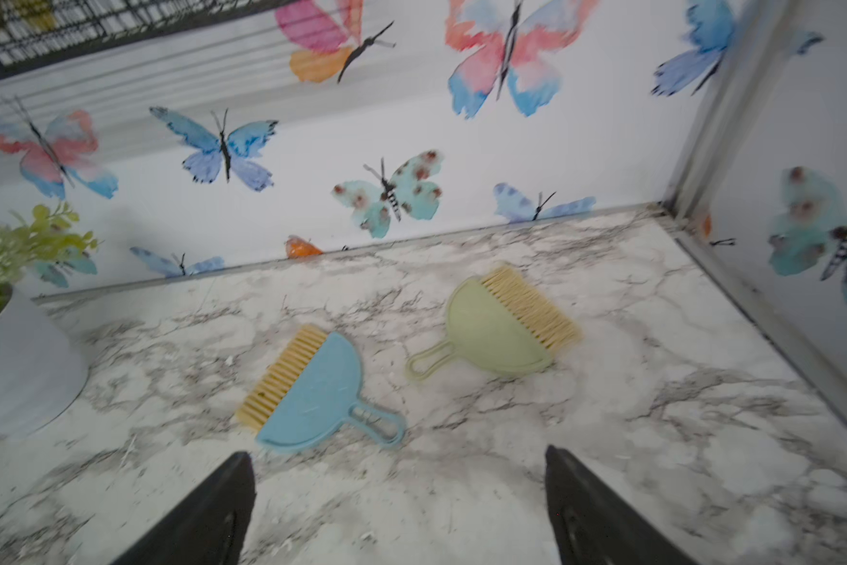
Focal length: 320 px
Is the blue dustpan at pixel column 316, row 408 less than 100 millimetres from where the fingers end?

No.

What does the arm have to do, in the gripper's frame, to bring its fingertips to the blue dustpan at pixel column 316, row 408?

72 millimetres left, 144 millimetres down, 163 millimetres forward.

